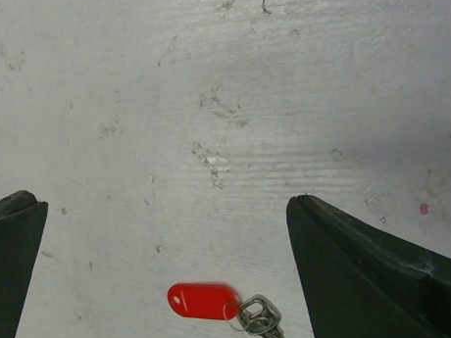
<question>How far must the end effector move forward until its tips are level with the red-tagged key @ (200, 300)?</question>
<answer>0.5 inches.</answer>
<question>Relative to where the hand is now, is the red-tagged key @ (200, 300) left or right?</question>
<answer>Right.</answer>
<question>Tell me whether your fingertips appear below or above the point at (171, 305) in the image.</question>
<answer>Above.</answer>
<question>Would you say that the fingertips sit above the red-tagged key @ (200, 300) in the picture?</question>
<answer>Yes.</answer>
